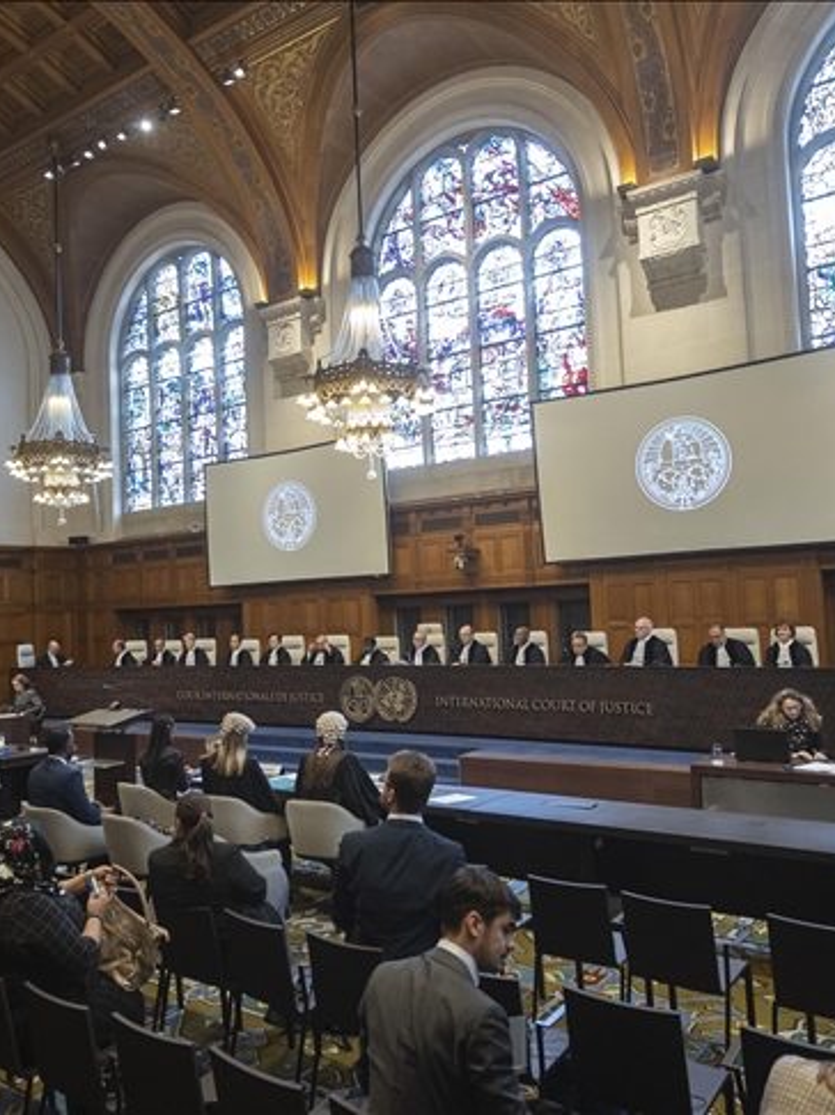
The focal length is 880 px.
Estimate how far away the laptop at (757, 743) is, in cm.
582.8
